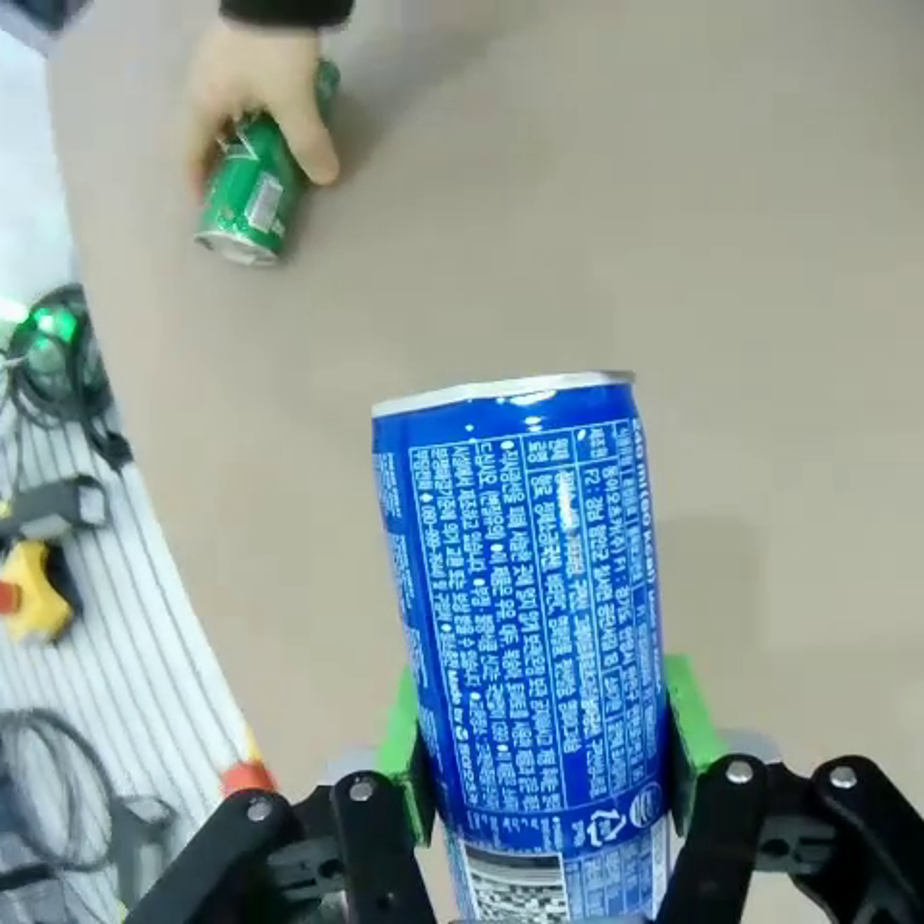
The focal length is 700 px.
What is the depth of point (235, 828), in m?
0.094
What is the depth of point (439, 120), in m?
0.355
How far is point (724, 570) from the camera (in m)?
0.271
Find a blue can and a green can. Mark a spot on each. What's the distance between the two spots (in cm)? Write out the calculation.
Blue can: at (534, 616), depth ~ 10.4 cm
Green can: at (255, 189), depth ~ 34.0 cm
Difference across the image ~ 21.8 cm
Depth difference = 34.0 - 10.4 = 23.6 cm
Straight-line distance = sqrt(difference across the image**2 + depth difference**2) = sqrt(21.8**2 + 23.6**2) = 32.1 cm
